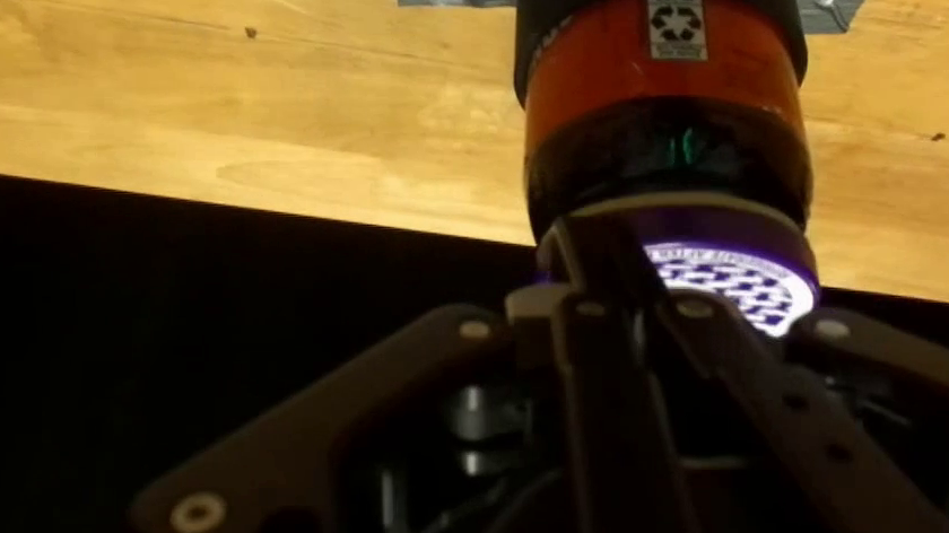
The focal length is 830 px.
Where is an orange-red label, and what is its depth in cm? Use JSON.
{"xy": [662, 44], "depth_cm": 19.1}
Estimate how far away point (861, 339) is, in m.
0.118
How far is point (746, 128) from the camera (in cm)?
18.0
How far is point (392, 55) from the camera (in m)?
0.335
